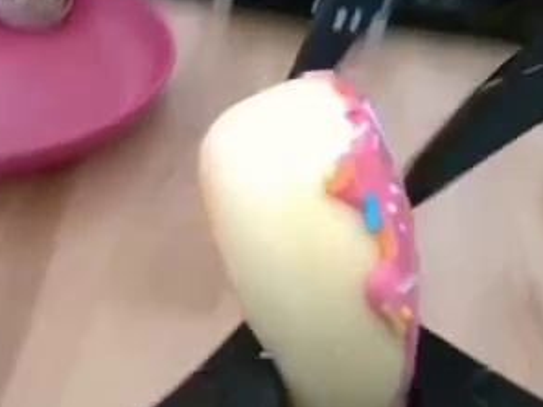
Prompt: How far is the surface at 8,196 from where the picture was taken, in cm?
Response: Approximately 25.8 centimeters.

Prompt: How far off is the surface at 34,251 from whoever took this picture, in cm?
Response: Approximately 23.8 centimeters.

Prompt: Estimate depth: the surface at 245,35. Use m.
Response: Approximately 0.393 meters.

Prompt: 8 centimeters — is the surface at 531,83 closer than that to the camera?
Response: No.

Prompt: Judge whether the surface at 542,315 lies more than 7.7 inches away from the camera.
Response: Yes.

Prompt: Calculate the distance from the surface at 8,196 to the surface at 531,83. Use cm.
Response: Approximately 21.8 centimeters.

